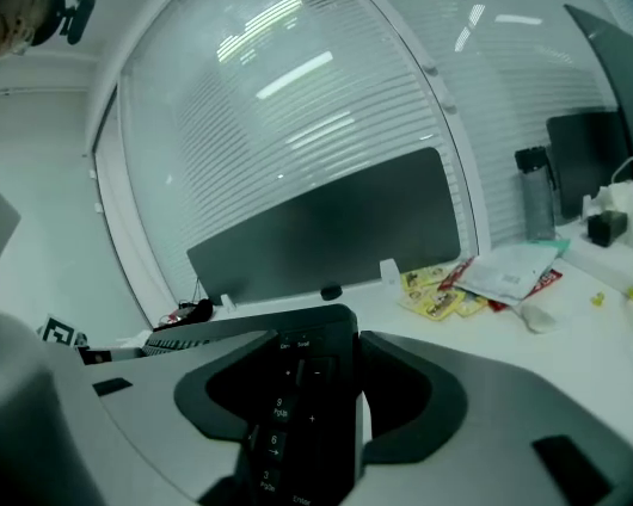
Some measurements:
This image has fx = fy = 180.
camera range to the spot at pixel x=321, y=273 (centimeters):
43.3
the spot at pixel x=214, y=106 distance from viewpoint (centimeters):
41.3
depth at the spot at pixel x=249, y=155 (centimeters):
43.7
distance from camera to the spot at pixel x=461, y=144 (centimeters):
26.5
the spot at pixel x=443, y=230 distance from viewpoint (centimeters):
31.2
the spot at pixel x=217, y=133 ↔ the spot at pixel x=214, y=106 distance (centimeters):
9.3
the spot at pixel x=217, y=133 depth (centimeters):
44.0
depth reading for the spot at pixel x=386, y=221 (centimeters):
34.3
